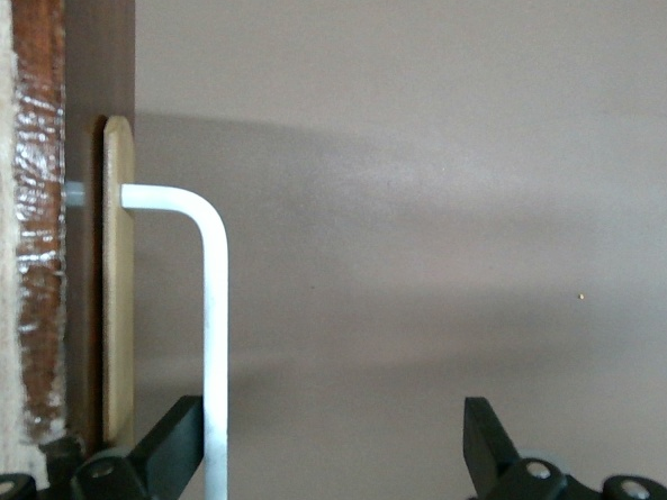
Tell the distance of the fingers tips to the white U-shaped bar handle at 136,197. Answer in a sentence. The straight-line distance between the gripper tips and the white U-shaped bar handle at 136,197 is 10.4 cm.
